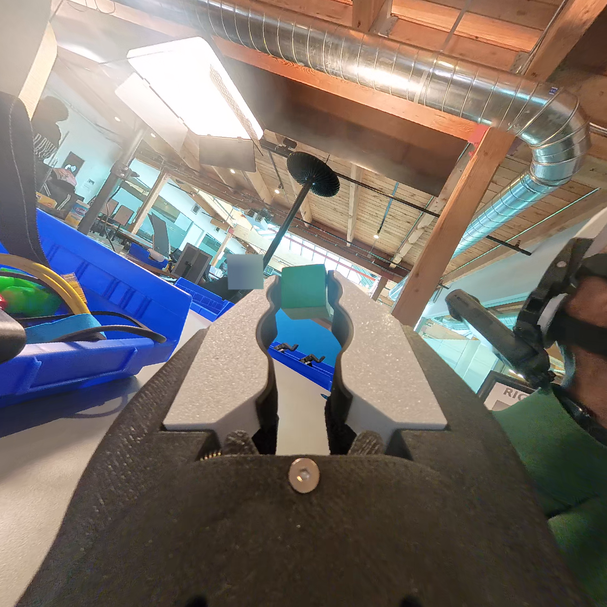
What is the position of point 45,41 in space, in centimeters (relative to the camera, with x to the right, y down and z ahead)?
(-41.3, -42.0, 40.7)

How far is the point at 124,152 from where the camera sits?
0.661 m

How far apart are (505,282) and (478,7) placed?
2799 mm

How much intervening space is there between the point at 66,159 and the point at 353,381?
7.089 m

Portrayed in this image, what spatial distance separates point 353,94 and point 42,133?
3652 millimetres

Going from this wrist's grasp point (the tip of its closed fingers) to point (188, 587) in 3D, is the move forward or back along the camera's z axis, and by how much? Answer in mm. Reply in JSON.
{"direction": "back", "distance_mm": 115}

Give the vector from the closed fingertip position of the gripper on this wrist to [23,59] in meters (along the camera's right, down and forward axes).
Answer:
(-0.428, -0.357, 0.237)

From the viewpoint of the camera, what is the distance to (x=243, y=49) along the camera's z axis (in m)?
2.324

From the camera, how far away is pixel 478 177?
180.0cm

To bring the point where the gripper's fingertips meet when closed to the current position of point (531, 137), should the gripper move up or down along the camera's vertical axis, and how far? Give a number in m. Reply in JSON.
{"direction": "up", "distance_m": 0.985}

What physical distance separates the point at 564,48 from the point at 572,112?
40.8 cm

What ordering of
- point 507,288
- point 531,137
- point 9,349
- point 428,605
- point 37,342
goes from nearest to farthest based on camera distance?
point 428,605, point 9,349, point 37,342, point 531,137, point 507,288

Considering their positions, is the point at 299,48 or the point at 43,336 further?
the point at 299,48

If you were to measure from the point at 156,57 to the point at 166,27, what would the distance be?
9.939ft

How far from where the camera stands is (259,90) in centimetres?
243.0

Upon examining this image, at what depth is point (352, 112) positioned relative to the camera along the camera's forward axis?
88.29 inches

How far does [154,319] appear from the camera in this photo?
28.9cm

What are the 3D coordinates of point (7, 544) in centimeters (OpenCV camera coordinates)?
(-12.6, 10.2, 10.8)

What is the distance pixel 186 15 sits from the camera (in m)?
2.017

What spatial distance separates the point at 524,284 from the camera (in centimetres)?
291.8

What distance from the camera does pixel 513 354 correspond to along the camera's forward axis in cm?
25.5

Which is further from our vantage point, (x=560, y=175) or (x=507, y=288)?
(x=507, y=288)

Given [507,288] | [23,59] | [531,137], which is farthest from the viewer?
[507,288]

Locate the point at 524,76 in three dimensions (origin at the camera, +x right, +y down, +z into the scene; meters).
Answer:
(1.247, -1.281, 1.440)

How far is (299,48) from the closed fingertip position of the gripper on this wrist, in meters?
2.390

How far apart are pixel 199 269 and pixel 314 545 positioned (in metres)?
2.326

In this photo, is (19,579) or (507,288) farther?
(507,288)
